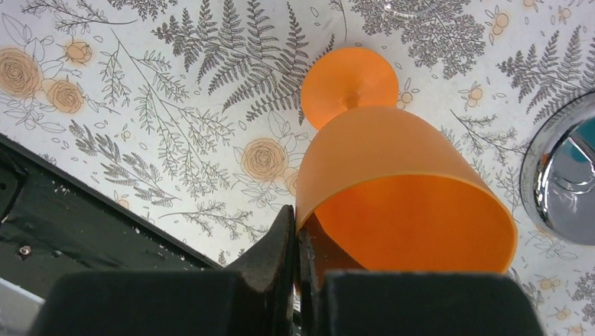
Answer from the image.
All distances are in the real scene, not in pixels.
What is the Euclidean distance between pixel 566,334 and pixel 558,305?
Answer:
Approx. 4.2 cm.
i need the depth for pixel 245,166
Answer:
Approx. 29.6 cm.
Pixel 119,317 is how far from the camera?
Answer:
Approx. 3.1 cm.
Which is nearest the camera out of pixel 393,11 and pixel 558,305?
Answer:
Pixel 393,11.
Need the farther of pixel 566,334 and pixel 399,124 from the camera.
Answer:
Pixel 566,334.
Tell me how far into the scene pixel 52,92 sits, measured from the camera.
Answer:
Approx. 27.5 cm.
